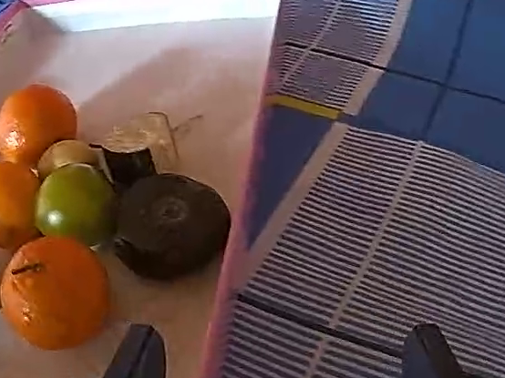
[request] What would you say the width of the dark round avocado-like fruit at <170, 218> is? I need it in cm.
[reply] 4.0cm.
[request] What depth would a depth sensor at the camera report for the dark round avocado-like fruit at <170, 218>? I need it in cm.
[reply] 19.1cm.
